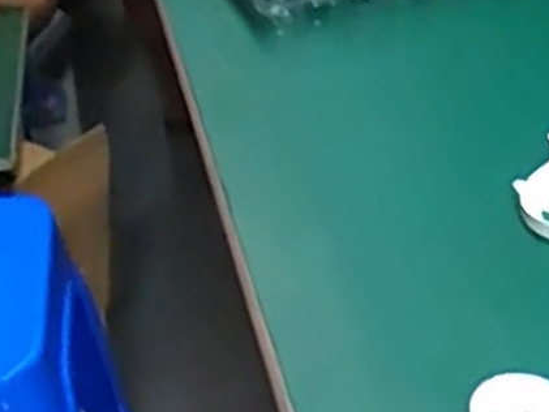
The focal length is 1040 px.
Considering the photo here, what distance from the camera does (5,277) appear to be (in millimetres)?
1181

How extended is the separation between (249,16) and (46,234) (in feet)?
1.406

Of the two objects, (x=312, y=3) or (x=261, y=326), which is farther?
(x=312, y=3)

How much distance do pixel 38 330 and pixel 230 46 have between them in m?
0.562

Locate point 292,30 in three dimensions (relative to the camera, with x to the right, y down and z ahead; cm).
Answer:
(1.4, -13.1, 77.8)

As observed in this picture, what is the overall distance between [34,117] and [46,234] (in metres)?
0.828

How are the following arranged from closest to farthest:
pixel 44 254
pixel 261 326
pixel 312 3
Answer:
1. pixel 261 326
2. pixel 312 3
3. pixel 44 254

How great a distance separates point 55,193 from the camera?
1321 millimetres

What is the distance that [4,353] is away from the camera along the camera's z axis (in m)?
1.261

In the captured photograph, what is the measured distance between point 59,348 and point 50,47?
0.900 meters

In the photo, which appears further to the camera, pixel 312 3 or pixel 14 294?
pixel 14 294

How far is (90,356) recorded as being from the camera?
4.086 ft

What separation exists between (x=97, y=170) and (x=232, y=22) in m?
0.548

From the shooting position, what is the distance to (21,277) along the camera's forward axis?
3.862ft

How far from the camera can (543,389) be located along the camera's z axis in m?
0.449

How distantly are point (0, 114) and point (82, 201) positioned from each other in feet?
0.781

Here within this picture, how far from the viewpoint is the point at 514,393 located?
0.452m

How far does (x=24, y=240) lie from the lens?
3.755 ft

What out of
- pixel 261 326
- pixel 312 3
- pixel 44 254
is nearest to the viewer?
pixel 261 326

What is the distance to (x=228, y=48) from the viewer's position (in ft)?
2.629

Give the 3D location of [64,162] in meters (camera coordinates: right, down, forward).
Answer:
(-0.262, -0.055, 1.304)

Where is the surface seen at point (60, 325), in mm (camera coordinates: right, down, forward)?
(-250, 139, 1227)
